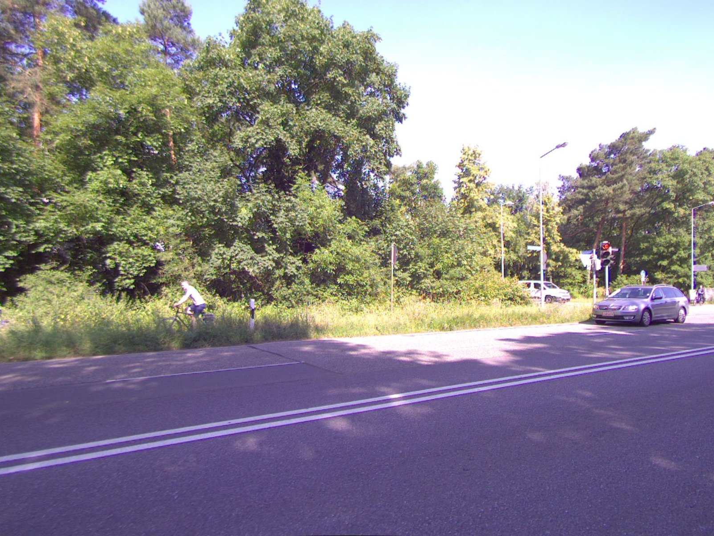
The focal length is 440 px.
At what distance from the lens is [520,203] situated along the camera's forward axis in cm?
6572

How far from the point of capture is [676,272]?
140ft

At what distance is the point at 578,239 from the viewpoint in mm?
49217

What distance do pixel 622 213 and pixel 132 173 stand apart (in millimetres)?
46897

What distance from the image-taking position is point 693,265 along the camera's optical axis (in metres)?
39.8

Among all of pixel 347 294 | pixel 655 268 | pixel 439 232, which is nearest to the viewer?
pixel 347 294

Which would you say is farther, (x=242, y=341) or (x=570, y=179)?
(x=570, y=179)

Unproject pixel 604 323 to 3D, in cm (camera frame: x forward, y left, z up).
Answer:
(1510, -847, -181)

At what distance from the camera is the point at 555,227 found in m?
51.4

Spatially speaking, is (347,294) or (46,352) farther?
(347,294)

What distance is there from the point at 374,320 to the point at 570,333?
17.8 feet

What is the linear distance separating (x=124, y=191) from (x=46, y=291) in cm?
467

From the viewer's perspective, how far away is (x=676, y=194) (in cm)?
4649

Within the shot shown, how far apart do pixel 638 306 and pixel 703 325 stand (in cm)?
218

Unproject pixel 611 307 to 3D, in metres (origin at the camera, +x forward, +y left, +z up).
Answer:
(16.40, -9.45, -1.43)

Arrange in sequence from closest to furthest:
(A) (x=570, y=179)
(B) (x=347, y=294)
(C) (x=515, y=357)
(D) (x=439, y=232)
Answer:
1. (C) (x=515, y=357)
2. (B) (x=347, y=294)
3. (D) (x=439, y=232)
4. (A) (x=570, y=179)

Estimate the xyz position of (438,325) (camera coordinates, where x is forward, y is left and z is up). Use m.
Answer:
(14.24, -2.62, -1.78)

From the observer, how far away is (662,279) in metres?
43.2

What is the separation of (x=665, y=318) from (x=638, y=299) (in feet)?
6.55

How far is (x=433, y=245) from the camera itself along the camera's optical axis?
21410 millimetres

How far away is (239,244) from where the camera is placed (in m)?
16.1

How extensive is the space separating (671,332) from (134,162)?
63.5 ft
